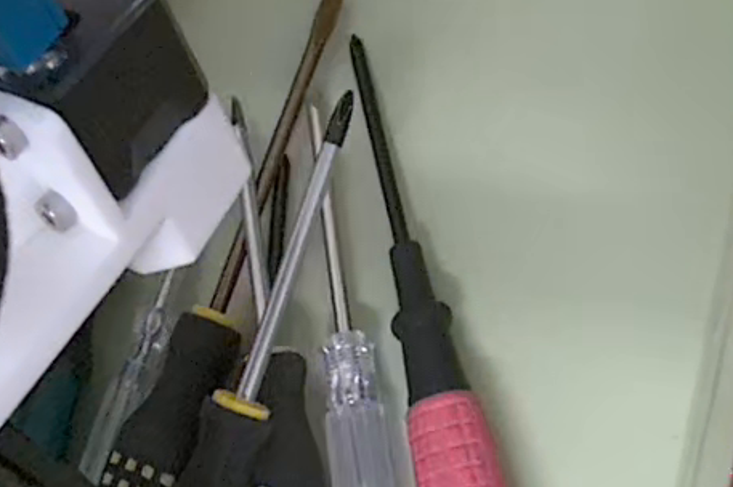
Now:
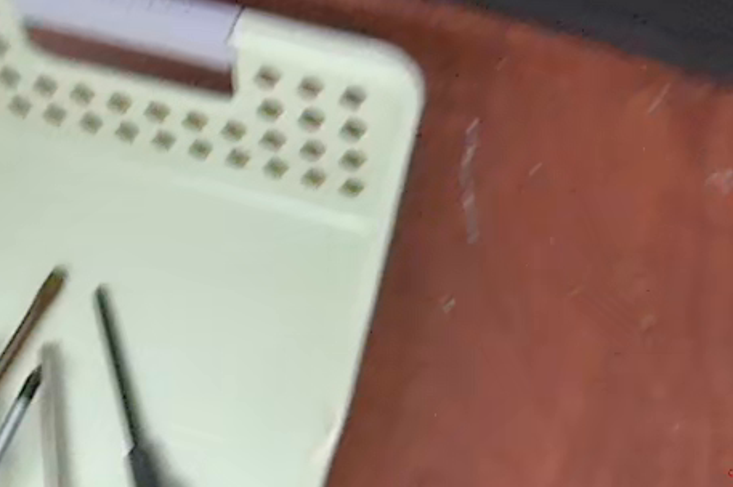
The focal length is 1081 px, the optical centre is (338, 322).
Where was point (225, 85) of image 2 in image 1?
out of view
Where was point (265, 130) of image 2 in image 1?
out of view
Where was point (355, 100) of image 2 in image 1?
out of view
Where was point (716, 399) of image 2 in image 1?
out of view
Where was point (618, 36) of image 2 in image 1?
out of view
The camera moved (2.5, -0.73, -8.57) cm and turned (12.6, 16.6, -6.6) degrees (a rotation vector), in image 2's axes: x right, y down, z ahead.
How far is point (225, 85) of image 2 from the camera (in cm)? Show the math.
Match in image 1: out of view, so can't triangulate
Depth by eye: about 42.4 cm
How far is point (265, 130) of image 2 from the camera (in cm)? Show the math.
Match in image 1: out of view, so can't triangulate
Depth by eye: about 38.5 cm
